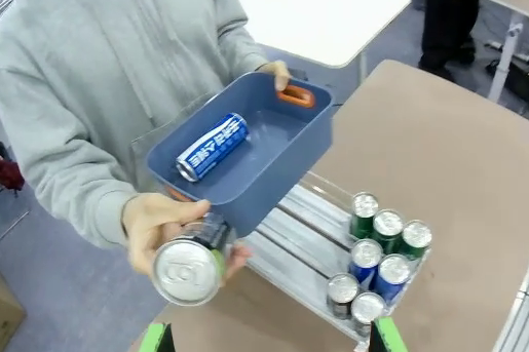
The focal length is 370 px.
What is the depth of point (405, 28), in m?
2.563
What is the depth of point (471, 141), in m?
0.833
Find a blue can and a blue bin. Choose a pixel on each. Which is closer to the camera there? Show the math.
Blue can: at (203, 155), depth: about 59.4 cm
Blue bin: at (244, 193), depth: about 46.9 cm
Compare the depths: 46.9 < 59.4
Answer: blue bin
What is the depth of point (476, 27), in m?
2.499
